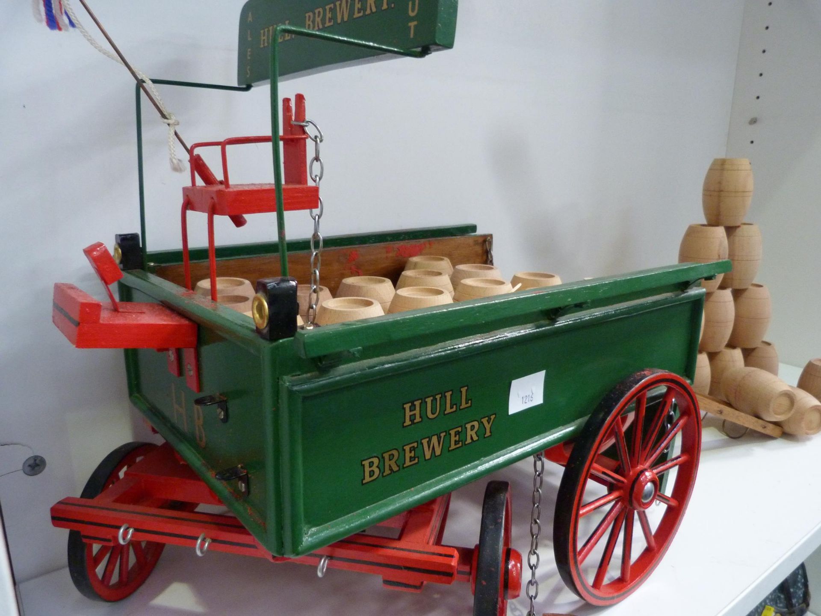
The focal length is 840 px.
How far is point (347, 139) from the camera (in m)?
1.00
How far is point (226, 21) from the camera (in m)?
0.86
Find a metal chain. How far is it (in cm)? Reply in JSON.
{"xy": [316, 221], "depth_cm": 60.3}
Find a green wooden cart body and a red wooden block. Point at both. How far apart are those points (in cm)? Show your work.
Green wooden cart body: at (390, 357), depth ≈ 59.8 cm
Red wooden block: at (119, 322), depth ≈ 59.3 cm
Offset across the image ≈ 19.4 cm
Depth offset = 59.8 - 59.3 = 0.5 cm
Total distance = sqrt(offset across the image^2 + depth offset^2) = sqrt(19.4^2 + 0.5^2) = 19.4 cm
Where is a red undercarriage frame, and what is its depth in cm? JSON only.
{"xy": [235, 539], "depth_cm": 68.2}
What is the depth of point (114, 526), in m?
0.69
